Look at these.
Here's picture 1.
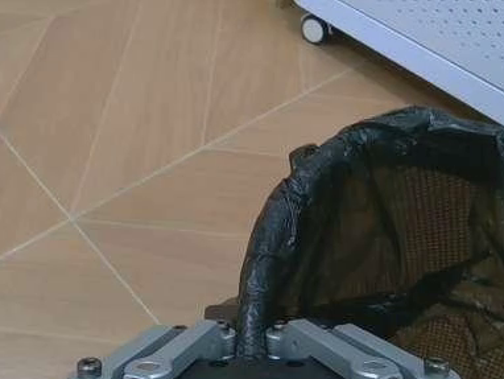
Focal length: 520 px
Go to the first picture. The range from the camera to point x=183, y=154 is 68 centimetres.
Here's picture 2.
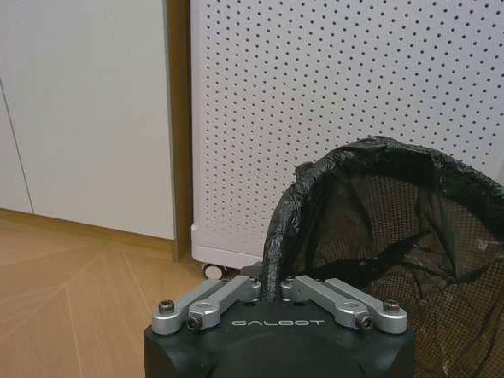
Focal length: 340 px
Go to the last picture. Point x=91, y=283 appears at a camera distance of 75 centimetres.
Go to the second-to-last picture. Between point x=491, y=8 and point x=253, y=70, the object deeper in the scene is point x=253, y=70.
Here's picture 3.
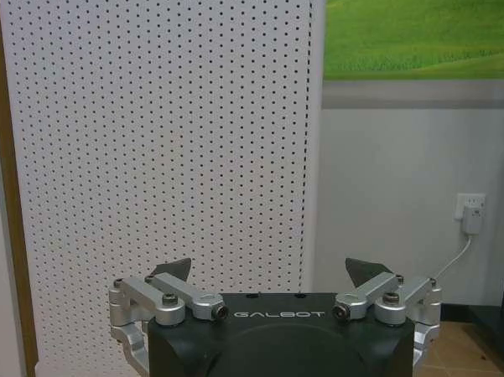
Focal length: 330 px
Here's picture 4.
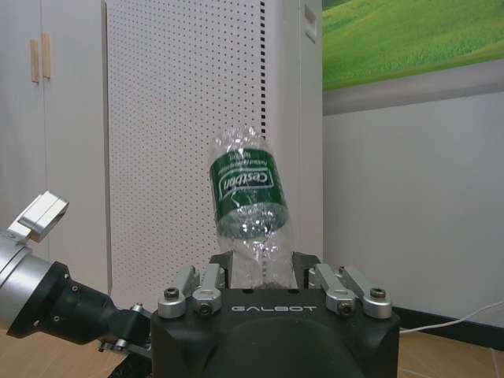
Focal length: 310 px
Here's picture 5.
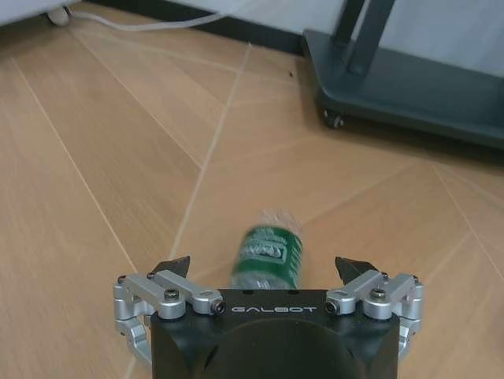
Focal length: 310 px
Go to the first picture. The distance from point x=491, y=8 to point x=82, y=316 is 60 centimetres.
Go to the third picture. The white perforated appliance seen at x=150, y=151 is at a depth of 56 centimetres.
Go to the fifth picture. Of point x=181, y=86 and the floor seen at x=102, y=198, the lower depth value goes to the floor seen at x=102, y=198.
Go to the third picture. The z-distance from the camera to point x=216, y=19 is 52 centimetres.
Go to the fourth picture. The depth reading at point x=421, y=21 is 90 centimetres.
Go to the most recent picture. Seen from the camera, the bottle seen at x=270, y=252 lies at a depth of 26 centimetres.
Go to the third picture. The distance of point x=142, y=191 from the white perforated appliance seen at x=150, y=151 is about 7 centimetres.
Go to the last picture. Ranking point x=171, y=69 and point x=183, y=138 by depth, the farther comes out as point x=171, y=69.
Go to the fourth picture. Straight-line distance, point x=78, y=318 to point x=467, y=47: 108 centimetres.
